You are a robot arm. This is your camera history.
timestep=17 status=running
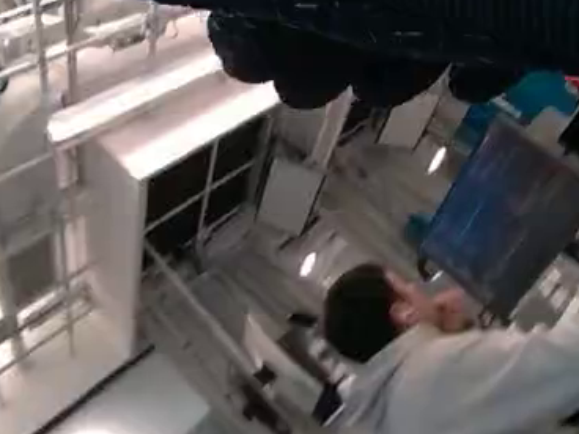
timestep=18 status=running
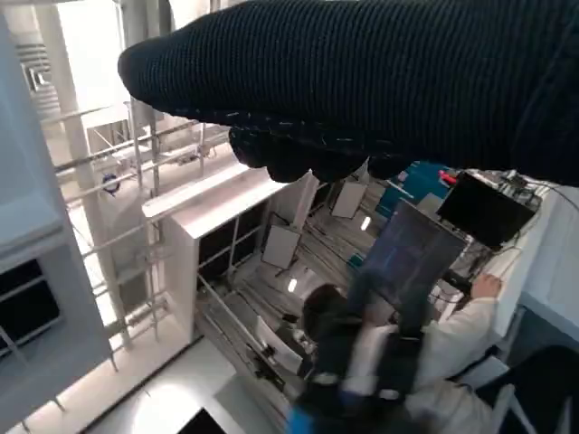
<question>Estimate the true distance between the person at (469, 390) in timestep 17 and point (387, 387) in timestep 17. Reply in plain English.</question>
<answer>That's roughly 15.5 centimeters.</answer>
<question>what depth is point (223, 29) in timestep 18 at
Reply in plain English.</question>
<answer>6.7 centimeters.</answer>
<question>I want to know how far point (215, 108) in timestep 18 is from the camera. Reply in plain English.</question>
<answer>About 7.4 centimeters from the camera.</answer>
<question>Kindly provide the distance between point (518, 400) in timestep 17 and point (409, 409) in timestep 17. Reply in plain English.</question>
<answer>Around 17.4 centimeters.</answer>
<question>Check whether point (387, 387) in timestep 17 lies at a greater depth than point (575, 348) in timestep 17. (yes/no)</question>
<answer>Yes.</answer>
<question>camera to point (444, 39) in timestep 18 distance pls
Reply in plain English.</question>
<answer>I'd say 5.1 centimeters.</answer>
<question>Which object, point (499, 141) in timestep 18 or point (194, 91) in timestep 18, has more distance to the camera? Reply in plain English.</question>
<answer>I think point (194, 91) in timestep 18.</answer>
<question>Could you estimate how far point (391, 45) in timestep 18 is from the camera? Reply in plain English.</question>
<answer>5.4 centimeters.</answer>
